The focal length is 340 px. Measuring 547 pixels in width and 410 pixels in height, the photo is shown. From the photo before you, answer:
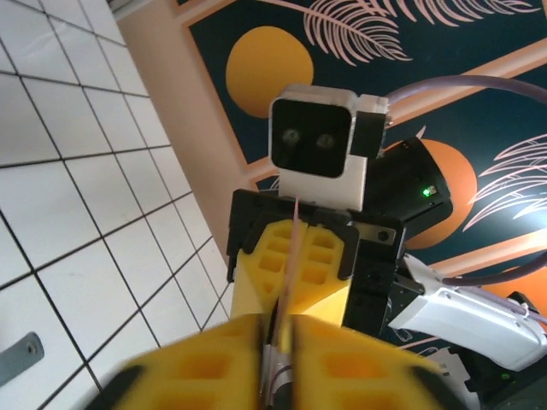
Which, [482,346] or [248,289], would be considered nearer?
[248,289]

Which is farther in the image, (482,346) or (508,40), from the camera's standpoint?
(508,40)

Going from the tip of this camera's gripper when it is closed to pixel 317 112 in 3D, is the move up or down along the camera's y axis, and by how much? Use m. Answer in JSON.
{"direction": "up", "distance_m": 0.080}

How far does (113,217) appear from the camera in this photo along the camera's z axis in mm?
433

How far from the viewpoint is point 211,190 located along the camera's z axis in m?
0.747

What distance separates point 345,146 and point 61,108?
0.396 m

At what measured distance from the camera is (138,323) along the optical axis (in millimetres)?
406

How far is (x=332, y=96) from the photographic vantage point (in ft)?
0.543

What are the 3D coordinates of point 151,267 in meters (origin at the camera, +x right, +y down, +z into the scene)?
(-0.168, 0.085, 0.470)

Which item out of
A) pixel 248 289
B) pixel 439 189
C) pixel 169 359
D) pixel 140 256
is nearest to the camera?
pixel 169 359

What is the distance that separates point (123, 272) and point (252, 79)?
46.6cm

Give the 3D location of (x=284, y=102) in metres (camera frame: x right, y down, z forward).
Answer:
(0.006, -0.052, 0.167)

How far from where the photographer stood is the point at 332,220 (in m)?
0.174

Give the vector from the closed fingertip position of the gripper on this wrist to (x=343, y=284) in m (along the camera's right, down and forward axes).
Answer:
(0.028, -0.003, 0.044)

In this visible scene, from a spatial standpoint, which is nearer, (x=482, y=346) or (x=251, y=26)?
(x=482, y=346)

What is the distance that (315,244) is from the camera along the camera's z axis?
16.3 centimetres

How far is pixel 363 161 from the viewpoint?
18.2 cm

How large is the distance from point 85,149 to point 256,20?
0.436 meters

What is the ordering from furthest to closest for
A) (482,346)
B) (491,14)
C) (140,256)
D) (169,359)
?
(491,14), (140,256), (482,346), (169,359)

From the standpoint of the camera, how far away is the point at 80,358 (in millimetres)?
317

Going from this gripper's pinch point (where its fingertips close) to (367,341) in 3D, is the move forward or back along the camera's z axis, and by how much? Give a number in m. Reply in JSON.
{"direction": "back", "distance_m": 0.021}

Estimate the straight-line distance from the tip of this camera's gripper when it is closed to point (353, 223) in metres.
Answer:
0.114

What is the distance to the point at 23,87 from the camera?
36.9cm

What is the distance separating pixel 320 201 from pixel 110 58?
0.535m

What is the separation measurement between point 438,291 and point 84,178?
1.357 feet

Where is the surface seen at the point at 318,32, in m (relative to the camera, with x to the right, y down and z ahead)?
(0.091, -0.342, 0.659)

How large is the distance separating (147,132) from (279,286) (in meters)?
0.538
